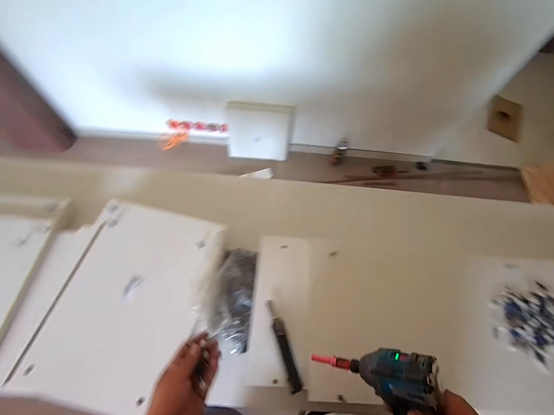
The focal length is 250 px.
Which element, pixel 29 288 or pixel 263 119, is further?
pixel 263 119

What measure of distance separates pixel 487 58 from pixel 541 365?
177.2cm

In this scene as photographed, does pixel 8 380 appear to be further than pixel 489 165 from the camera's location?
No

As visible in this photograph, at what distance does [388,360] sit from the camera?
0.38 m

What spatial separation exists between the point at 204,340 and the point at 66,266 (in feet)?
1.65

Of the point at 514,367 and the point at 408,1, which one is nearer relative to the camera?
the point at 514,367

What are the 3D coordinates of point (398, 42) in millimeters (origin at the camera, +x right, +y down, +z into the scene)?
(881, -1199, 1849)

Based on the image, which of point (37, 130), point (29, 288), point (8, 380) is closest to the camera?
point (8, 380)

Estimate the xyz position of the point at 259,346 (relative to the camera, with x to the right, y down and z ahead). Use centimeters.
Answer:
(-4.1, 32.2, 59.0)

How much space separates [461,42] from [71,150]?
2.87 meters

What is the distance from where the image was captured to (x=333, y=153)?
1.80m

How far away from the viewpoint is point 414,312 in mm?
635

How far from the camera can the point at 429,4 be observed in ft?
5.23

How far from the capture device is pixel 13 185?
882mm

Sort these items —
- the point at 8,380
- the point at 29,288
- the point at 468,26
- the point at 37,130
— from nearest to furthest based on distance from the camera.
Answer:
the point at 8,380, the point at 29,288, the point at 468,26, the point at 37,130

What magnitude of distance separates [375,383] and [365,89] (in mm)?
2217

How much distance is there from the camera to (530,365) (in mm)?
589

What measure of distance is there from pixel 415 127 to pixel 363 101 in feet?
1.56

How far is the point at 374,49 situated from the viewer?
1919 millimetres

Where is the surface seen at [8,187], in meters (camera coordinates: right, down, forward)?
(-0.922, -0.068, 0.873)

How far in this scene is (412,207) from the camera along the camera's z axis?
70.0 centimetres

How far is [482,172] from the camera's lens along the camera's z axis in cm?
195.9

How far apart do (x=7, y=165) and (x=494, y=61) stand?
2.47m
